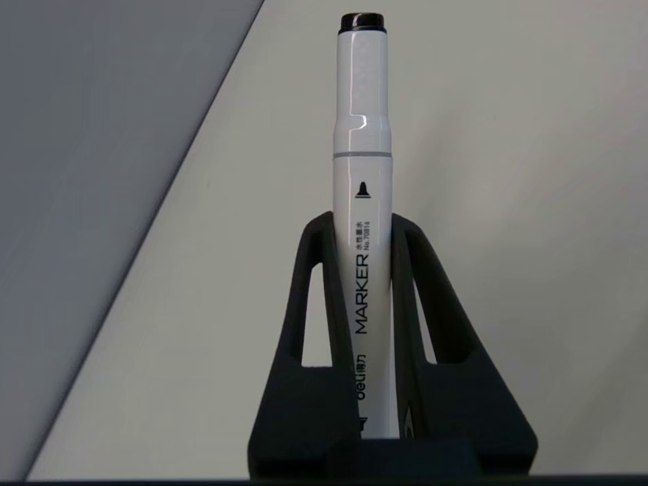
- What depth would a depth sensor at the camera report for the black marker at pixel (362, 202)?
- approx. 4.6 inches
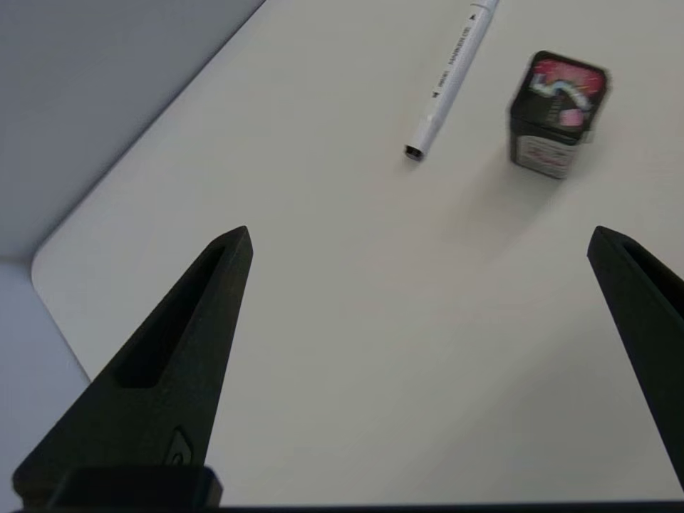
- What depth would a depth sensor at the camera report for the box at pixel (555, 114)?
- approx. 9.0 inches
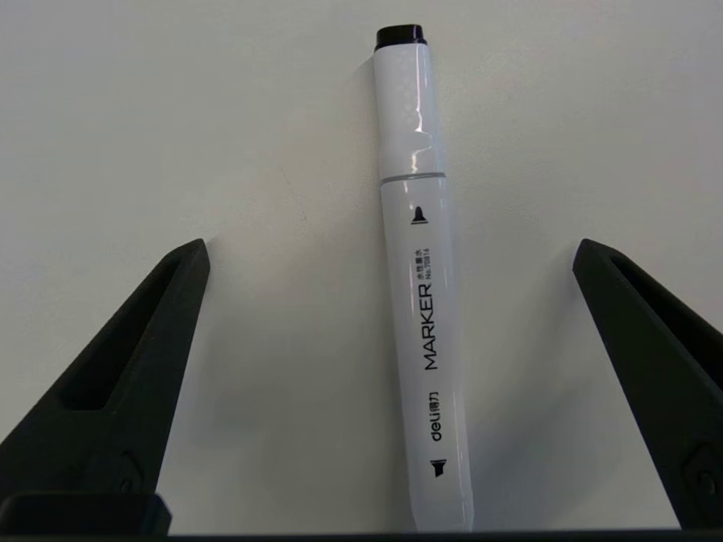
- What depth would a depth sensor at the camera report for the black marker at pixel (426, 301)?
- approx. 4.5 inches
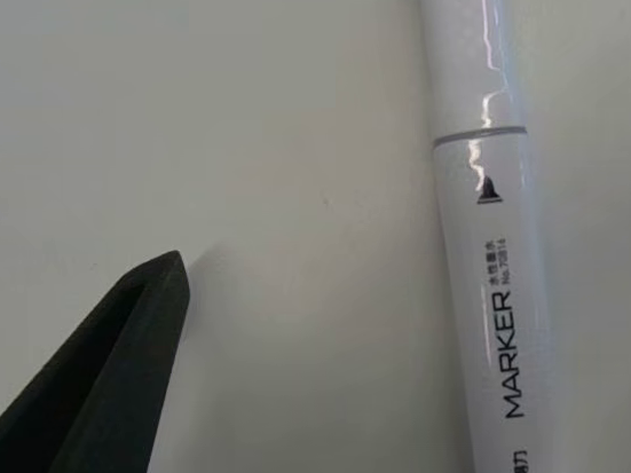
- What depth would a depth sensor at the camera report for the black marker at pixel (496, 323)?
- approx. 4.6 inches
